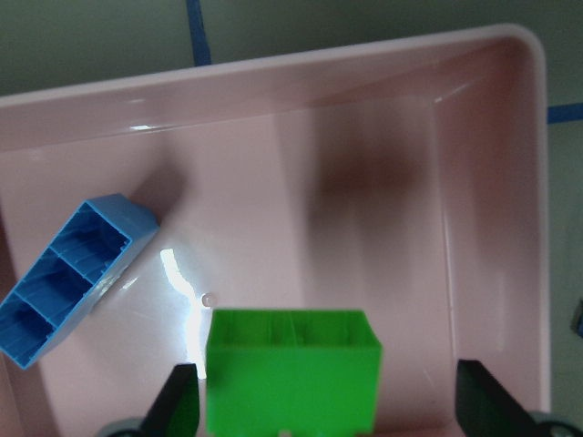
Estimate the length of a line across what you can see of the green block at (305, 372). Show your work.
Physical size ≈ 5.9 cm
Edges: (207, 372), (379, 372)
Size in pixels = 379 - 207 = 172 px
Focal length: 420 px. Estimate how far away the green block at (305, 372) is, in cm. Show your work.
Distance = focal length * physical size / size in pixels = 420 * 5.9 / 172 = 14.4 cm
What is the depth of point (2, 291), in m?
0.276
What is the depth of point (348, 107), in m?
0.254
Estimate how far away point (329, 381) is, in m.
0.145
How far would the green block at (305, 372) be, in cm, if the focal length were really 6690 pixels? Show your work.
Distance = focal length * physical size / size in pixels = 6690 * 5.9 / 172 = 229.5 cm
